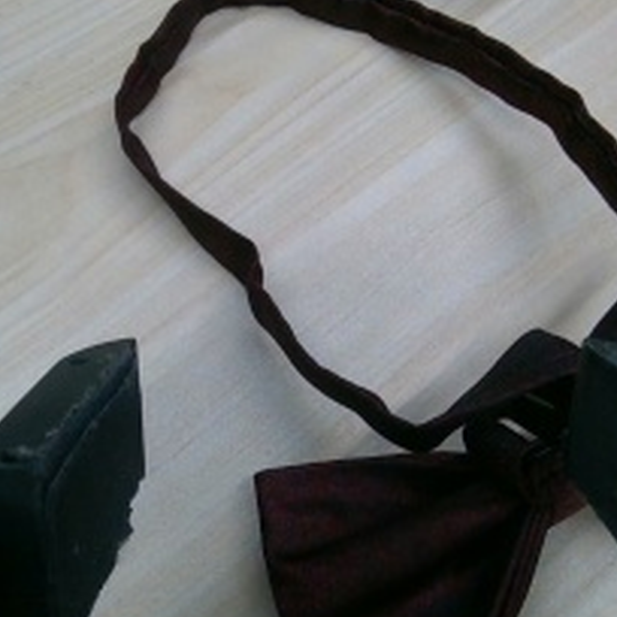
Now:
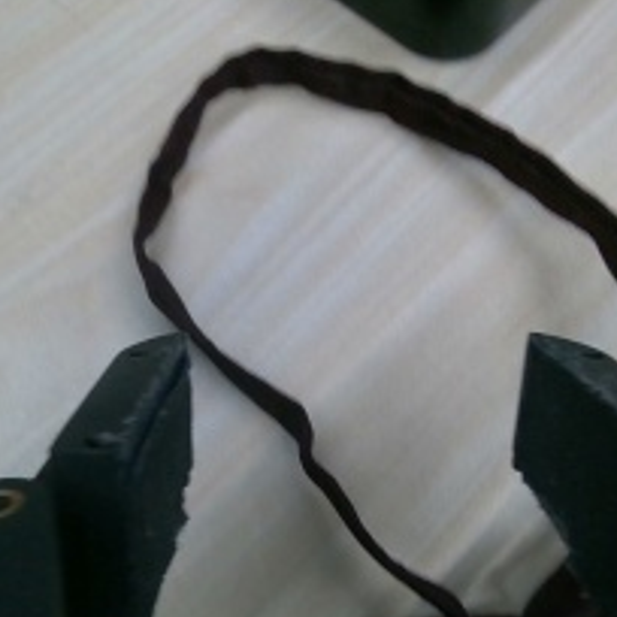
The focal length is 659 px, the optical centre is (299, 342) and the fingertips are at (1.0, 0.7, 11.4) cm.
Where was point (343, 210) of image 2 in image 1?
[318, 105]
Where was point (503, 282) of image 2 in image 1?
[465, 172]
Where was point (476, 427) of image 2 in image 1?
[430, 292]
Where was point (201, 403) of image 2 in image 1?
[162, 259]
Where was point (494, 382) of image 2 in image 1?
[450, 254]
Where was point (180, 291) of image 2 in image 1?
[157, 162]
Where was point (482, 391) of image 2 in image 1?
[438, 261]
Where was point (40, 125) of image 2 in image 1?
[50, 27]
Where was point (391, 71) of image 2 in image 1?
out of view
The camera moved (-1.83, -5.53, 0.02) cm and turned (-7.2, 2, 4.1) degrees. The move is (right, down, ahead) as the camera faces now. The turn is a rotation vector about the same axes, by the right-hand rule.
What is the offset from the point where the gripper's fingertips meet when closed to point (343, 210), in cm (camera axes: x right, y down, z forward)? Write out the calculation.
In image 1: (318, 105)
Lens distortion: small
Without the rotation = (318, 105) rotated by (7.2, -2, -4.1) degrees = (274, 7)
Parallax in y = 7 - 210 = -203 px
Pixels from centre = 7 - 342 = -335 px
Depth = (focal length * move down - pixels from centre * move ahead) / parallax = (659 * (-5.53) - (-335) * 0.02) / (-203) = (-3644.27 - (-6.7)) / (-203) = -3637.57 / (-203) = 17.9 cm
Right of the camera = (x - centre x) * depth / focal length = (343 - 299) * 17.9 / 659 = 1.2 cm
Down from the camera = (y - centre y) * depth / focal length = (210 - 342) * 17.9 / 659 = -3.6 cm
Offset = (right, down, depth) - fingertips = (1.2, -3.6, 17.9) - (1.0, 0.7, 11.4) = (0.2, -4.3, 6.5) cm
If I closed now, would that point be between the fingertips? no
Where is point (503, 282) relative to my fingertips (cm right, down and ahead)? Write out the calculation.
In image 1: (465, 172)
Lens distortion: small
Without the rotation = (465, 172) rotated by (7.2, -2, -4.1) degrees = (431, 71)
Parallax in y = 71 - 282 = -211 px
Pixels from centre = 71 - 342 = -271 px
Depth = (focal length * move down - pixels from centre * move ahead) / parallax = (659 * (-5.53) - (-271) * 0.02) / (-211) = (-3644.27 - (-5.42)) / (-211) = -3638.85 / (-211) = 17.2 cm
Right of the camera = (x - centre x) * depth / focal length = (503 - 299) * 17.2 / 659 = 5.3 cm
Down from the camera = (y - centre y) * depth / focal length = (282 - 342) * 17.2 / 659 = -1.6 cm
Offset = (right, down, depth) - fingertips = (5.3, -1.6, 17.2) - (1.0, 0.7, 11.4) = (4.3, -2.3, 5.8) cm
If I closed now, would that point be between the fingertips? no
